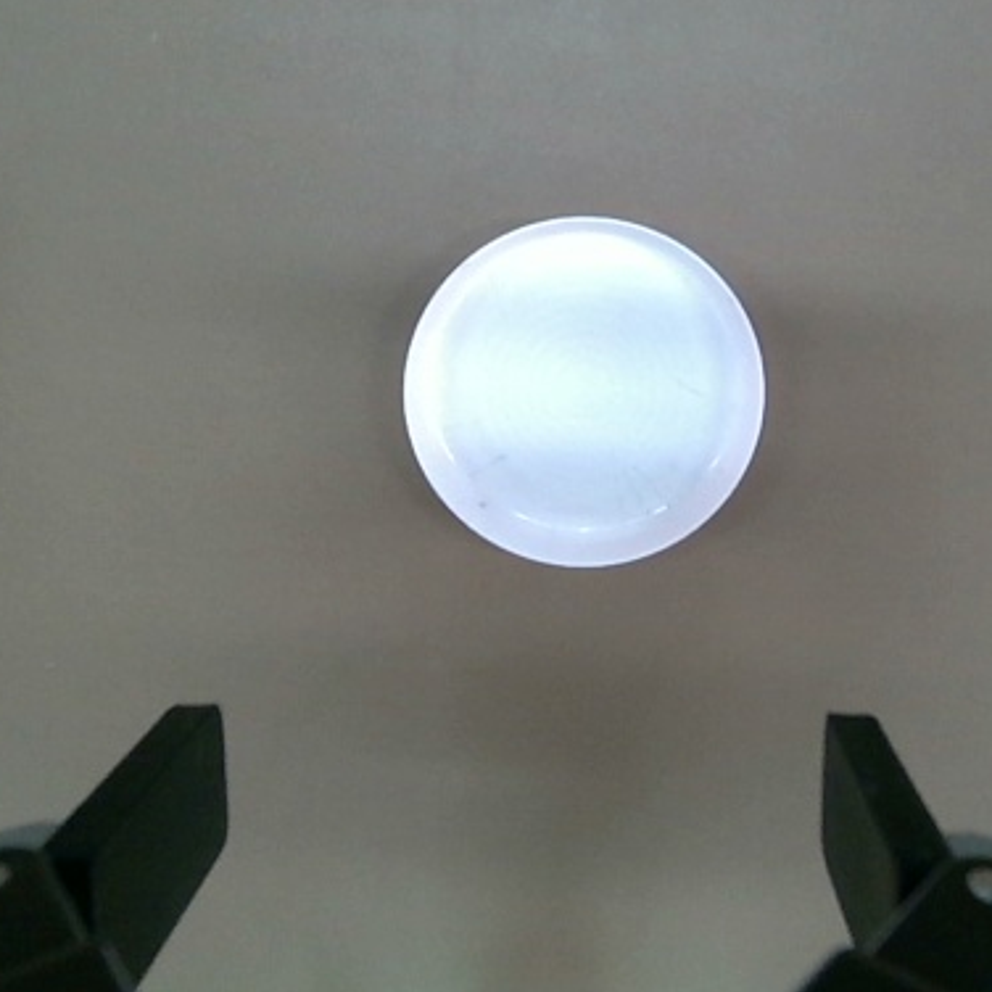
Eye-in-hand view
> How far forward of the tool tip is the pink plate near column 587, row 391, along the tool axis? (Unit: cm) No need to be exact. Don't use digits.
thirty-eight centimetres
